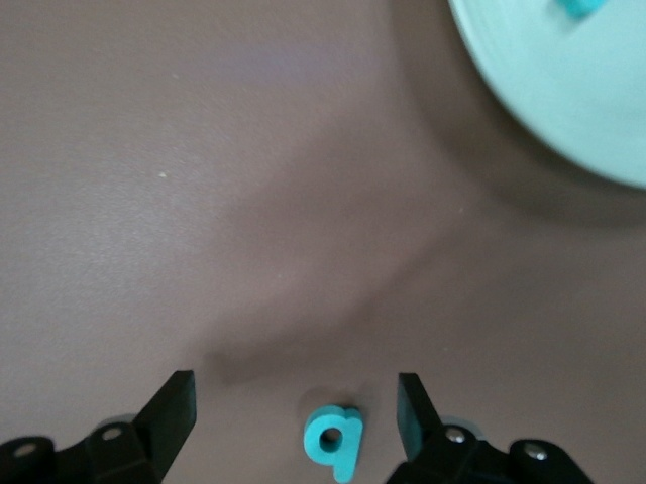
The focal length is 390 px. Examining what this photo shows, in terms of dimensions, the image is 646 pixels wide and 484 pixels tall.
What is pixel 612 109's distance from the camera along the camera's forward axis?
0.16 metres

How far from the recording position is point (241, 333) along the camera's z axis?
0.552ft

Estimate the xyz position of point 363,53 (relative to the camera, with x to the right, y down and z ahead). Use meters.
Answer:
(0.015, -0.076, 0.156)

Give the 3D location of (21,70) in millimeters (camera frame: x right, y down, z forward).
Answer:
(-119, -68, 152)

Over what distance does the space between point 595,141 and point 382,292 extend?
104 millimetres

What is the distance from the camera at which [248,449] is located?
0.17 metres

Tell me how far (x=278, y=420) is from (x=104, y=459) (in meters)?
0.09

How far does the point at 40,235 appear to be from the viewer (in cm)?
16.0

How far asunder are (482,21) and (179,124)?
0.406 ft

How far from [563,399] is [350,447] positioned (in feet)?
0.33

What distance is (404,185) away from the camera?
0.16 metres

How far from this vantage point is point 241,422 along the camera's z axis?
173mm

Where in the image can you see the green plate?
(545, 91)

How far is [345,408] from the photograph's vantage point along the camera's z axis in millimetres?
175

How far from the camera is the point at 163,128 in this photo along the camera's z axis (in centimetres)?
15.7
